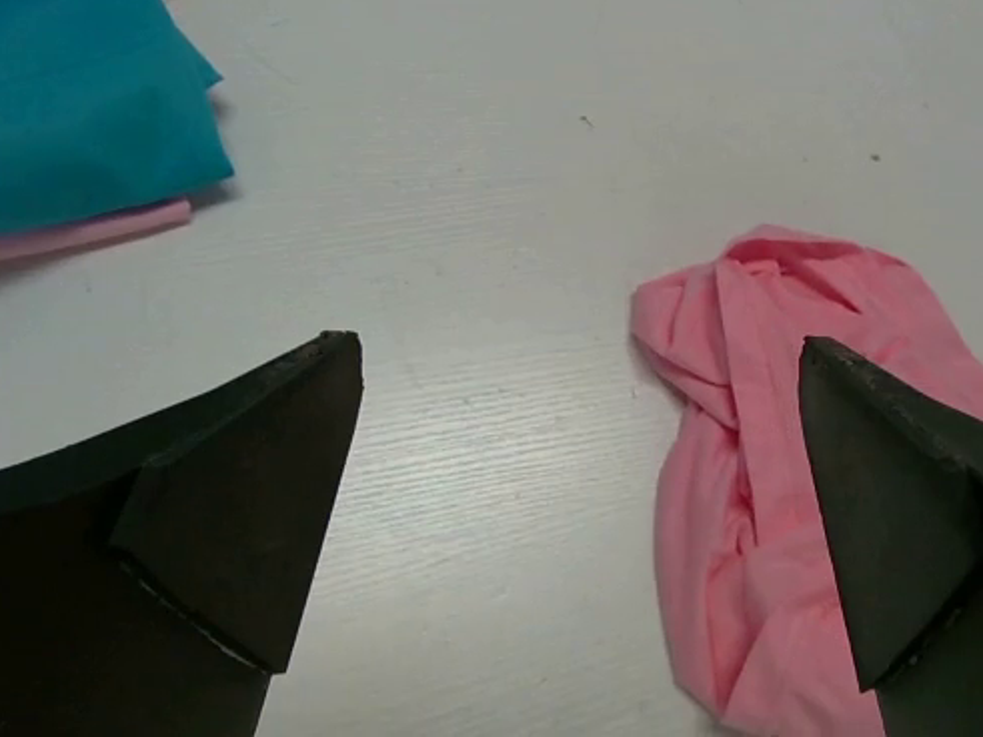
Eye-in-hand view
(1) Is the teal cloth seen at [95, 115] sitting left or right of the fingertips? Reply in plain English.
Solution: My answer: left.
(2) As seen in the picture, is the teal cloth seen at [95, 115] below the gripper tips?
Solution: No.
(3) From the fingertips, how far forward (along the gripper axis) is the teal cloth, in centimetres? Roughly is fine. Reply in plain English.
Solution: The teal cloth: 20 cm.
